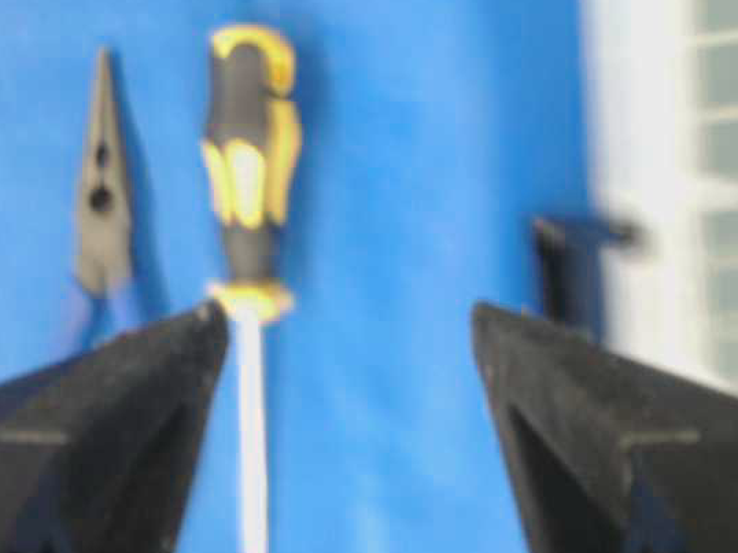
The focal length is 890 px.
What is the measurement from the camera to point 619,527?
0.09 metres

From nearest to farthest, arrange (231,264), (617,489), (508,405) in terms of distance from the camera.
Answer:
(617,489) → (508,405) → (231,264)

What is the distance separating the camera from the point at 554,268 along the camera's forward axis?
26.9 cm

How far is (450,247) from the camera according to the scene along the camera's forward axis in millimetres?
287

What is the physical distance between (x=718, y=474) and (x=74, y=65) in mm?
248

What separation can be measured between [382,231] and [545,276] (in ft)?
0.17

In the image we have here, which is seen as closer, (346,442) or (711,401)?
(711,401)

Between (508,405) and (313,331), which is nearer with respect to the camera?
(508,405)

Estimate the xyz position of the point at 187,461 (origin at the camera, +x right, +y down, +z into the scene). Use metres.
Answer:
(-0.027, 0.027, 0.132)

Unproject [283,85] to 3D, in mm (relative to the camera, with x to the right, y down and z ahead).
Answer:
(-25, -55, 259)

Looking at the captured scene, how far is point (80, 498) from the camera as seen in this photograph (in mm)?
93

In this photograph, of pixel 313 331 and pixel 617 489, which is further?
pixel 313 331

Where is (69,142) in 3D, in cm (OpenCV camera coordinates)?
(-9.5, -4.3, 28.3)

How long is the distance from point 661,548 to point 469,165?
0.21m

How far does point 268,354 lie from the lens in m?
0.29

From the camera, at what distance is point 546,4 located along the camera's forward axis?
0.28 m

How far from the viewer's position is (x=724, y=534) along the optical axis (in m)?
0.08

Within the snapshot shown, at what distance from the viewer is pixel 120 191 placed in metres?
0.28

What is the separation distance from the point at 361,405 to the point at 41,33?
0.16 metres

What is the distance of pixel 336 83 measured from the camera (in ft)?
0.92

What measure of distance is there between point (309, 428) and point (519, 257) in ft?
0.29

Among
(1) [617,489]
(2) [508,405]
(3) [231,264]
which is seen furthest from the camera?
(3) [231,264]

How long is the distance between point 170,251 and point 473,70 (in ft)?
0.37
